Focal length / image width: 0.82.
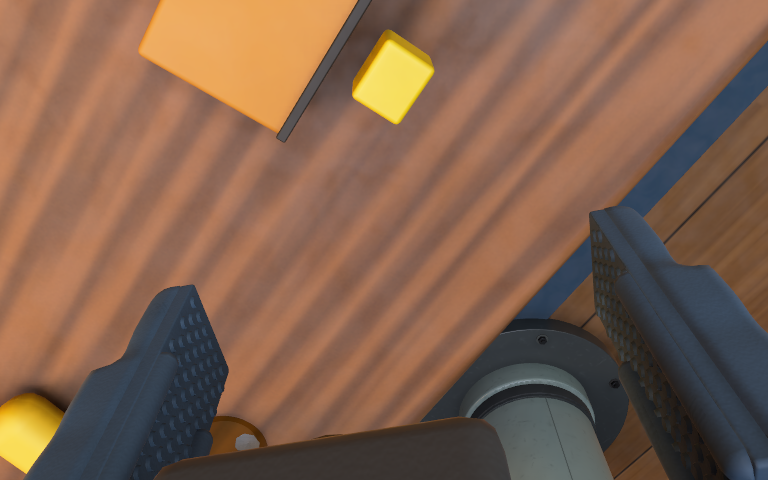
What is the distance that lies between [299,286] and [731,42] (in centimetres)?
32.6

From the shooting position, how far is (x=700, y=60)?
0.394 metres

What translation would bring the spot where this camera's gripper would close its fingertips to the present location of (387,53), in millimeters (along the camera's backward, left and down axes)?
(-160, 1, -107)

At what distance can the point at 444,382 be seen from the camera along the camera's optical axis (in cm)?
51.5

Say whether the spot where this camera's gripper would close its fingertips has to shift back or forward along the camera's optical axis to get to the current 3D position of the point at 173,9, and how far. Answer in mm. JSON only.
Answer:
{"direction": "forward", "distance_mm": 167}

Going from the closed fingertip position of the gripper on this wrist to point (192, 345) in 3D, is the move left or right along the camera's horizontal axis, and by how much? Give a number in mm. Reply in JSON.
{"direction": "left", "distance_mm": 48}

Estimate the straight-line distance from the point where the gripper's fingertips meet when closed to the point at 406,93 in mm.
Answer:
192

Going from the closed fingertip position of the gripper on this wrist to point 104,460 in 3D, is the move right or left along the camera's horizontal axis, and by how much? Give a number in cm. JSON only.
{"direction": "left", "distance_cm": 5.0}

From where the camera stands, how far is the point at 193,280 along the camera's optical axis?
0.468 metres

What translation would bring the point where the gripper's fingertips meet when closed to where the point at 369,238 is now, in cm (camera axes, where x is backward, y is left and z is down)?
(-29.4, 1.3, -1.5)

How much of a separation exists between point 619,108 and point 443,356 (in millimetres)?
225

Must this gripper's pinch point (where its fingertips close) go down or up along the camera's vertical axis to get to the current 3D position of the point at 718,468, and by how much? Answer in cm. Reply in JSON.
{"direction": "down", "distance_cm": 1.9}

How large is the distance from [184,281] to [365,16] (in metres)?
0.230

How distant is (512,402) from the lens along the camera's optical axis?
132.4 cm

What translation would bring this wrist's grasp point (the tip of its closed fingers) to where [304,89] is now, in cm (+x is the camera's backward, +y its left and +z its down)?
(-19.0, 4.7, -9.6)

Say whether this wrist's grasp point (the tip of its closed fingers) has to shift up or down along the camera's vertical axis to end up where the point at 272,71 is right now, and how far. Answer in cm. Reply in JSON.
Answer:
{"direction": "up", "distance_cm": 10.5}

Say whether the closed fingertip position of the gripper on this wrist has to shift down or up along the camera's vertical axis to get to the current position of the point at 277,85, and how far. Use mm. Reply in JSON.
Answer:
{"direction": "up", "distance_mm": 98}

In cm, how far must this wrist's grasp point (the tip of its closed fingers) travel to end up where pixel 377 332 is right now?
33.8

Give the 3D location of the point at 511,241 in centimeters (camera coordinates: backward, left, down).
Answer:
(-45.3, -9.1, 0.1)

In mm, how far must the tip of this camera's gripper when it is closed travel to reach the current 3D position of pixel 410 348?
348
